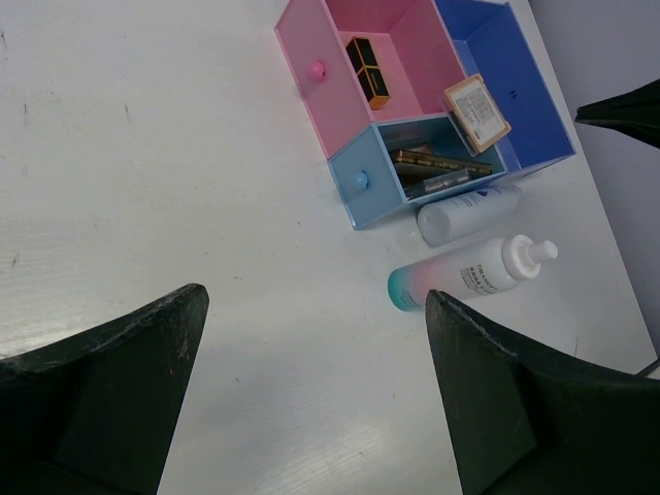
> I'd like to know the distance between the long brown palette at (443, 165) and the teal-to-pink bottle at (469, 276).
approx. 124 mm
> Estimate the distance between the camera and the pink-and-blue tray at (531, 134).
approx. 555 mm
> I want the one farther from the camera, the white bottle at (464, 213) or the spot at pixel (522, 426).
the white bottle at (464, 213)
